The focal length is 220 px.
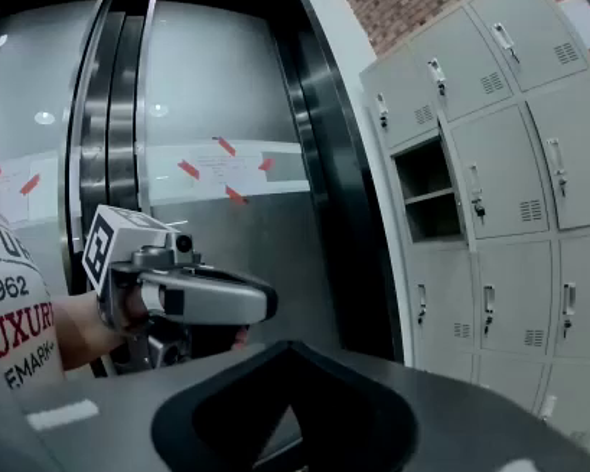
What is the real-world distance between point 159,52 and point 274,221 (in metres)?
0.927

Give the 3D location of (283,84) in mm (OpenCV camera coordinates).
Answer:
(-63, -800, 1015)

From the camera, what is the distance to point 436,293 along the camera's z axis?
0.818m

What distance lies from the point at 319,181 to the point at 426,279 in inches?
26.13

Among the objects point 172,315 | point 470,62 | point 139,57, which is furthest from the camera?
point 139,57

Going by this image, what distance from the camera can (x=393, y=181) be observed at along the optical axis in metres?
0.928

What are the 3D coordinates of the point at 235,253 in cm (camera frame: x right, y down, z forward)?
(-21.8, 6.4, 78.7)

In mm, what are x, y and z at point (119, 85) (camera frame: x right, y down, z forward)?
(-690, -585, 614)

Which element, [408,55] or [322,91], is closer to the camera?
[408,55]

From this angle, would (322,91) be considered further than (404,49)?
Yes

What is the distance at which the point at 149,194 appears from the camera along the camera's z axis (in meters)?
0.656

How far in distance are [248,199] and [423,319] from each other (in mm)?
937

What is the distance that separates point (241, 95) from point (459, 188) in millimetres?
990

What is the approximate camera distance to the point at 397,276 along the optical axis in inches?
36.32

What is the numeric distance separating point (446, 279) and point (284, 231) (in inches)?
27.60

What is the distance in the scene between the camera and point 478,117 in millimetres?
570

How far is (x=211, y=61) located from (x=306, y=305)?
1.199 m

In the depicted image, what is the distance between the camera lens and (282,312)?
0.847m

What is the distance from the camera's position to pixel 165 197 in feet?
2.240

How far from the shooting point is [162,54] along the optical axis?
70.5cm

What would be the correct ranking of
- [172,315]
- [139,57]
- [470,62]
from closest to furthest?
[172,315] < [470,62] < [139,57]

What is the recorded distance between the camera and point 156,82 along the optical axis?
0.691m

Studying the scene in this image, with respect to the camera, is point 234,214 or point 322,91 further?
point 322,91
